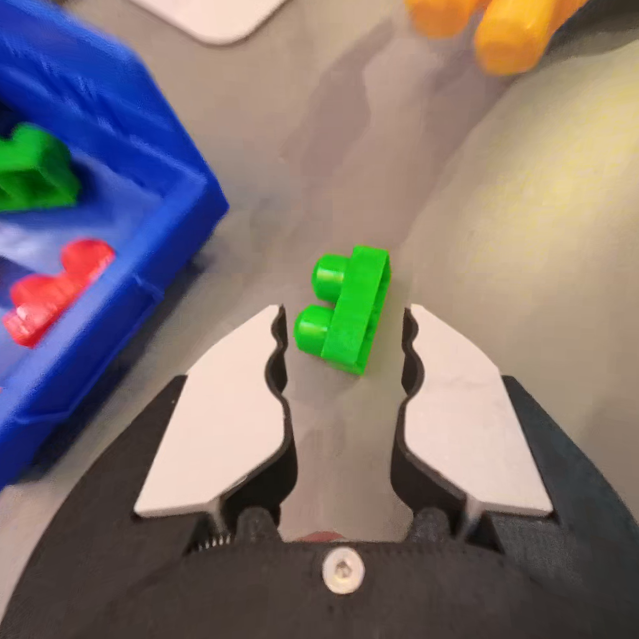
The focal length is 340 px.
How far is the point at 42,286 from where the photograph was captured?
197mm

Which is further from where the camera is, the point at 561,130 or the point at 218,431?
the point at 561,130

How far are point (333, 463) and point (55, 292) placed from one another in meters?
0.169

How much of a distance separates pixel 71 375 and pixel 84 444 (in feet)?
0.179

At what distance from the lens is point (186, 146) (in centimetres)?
16.2

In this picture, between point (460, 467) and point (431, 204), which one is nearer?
point (460, 467)

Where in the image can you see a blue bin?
[88,195]

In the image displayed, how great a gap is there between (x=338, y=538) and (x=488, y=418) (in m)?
0.132

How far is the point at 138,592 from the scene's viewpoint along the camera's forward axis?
4.7cm

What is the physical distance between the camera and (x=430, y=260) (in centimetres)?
20.6

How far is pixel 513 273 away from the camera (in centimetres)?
19.7

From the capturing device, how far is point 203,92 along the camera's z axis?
26.3cm

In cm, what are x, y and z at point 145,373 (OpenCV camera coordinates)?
(-10.0, 3.3, 20.4)

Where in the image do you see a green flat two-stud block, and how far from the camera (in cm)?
(346,312), 16.9 cm

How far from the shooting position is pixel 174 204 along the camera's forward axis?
0.573 feet

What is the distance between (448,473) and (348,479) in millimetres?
125

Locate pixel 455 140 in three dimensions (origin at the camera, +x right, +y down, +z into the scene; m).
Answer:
(0.094, -0.121, 0.229)

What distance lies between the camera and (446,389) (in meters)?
0.083

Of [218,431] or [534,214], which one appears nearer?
[218,431]
